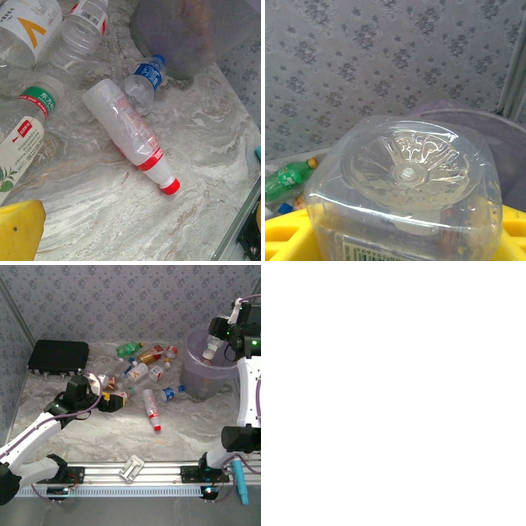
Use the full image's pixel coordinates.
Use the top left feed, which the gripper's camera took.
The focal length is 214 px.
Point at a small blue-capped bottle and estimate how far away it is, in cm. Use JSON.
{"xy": [144, 81], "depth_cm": 35.8}
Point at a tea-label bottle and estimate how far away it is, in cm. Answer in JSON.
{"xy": [8, 146], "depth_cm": 20.2}
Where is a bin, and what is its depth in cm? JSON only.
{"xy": [198, 32], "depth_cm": 37.5}
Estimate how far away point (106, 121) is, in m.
0.300
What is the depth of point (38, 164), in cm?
26.7
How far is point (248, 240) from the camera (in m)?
0.410
